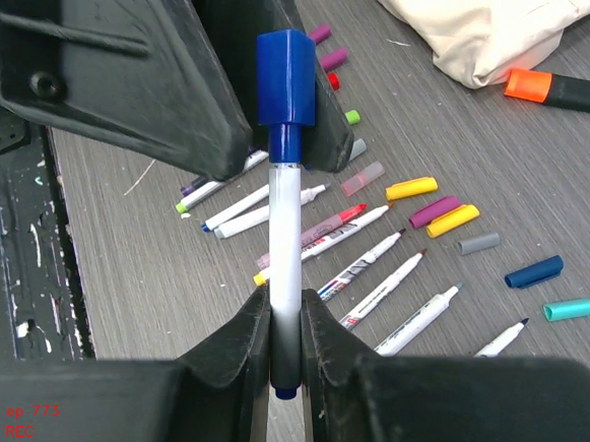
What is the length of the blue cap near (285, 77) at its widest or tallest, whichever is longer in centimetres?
It comes to about 3.3 cm.
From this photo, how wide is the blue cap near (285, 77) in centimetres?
I'd put it at 1.6 cm.
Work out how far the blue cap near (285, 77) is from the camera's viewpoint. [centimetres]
Around 10.4 cm.
